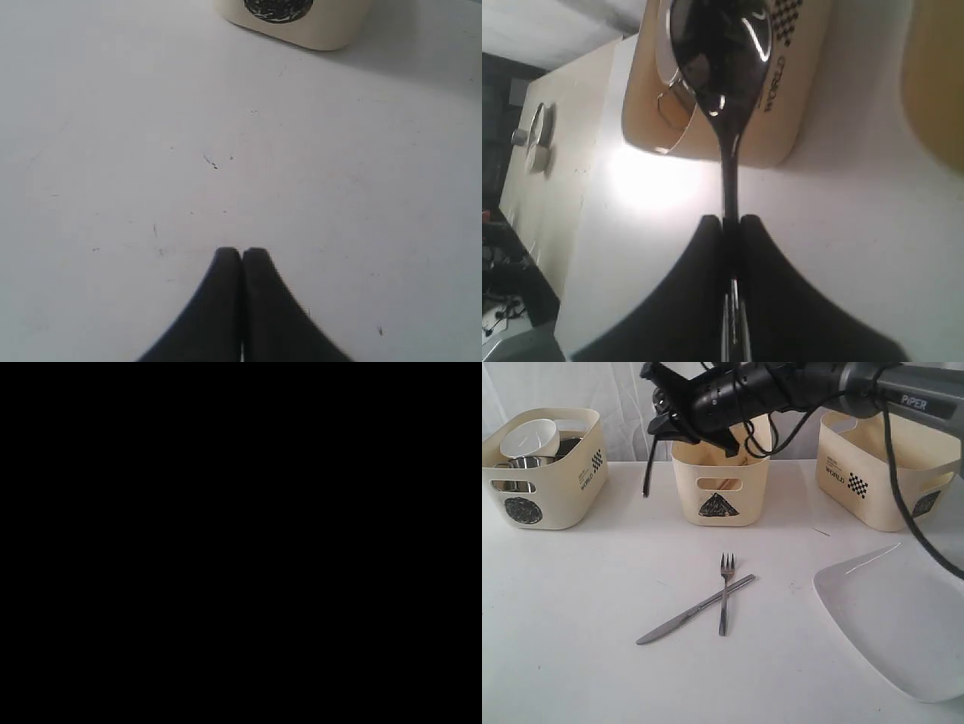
Q1. distance from the spot at pixel (39, 151) to the circle bin at (292, 8)?
A1. approx. 0.226 m

Q2. The circle bin at (292, 8) — depth?
A2. approx. 0.371 m

Q3. Need to know the nearer one: the spot at pixel (16, 302) or the spot at pixel (304, 260).
A3. the spot at pixel (16, 302)

Q4. From this vantage point, how far off is the spot at pixel (357, 25)?
A4. approx. 0.391 m

Q5. Not the pixel distance, the real one: how far is the spot at pixel (152, 65) from the spot at pixel (357, 25)?
A5. approx. 0.178 m

Q6. Give the range difference of the spot at pixel (152, 65) relative to the spot at pixel (39, 151).
A6. approx. 0.084 m

Q7. Do you think the spot at pixel (242, 266) or the spot at pixel (150, 246) is closer to the camera?
A7. the spot at pixel (242, 266)

